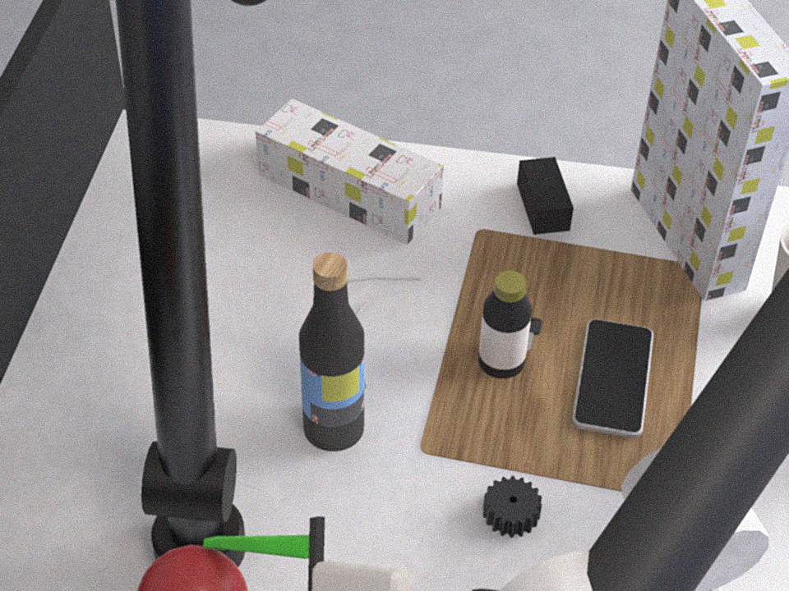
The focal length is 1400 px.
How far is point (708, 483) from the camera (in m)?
0.81
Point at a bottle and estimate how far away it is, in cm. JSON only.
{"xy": [505, 327], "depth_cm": 135.7}
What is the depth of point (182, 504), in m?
1.17
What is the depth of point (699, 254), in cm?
147.9
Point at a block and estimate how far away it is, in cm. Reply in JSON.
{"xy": [545, 195], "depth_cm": 154.6}
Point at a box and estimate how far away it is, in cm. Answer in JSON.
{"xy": [349, 171], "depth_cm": 152.5}
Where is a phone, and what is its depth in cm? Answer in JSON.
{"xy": [613, 378], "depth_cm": 140.7}
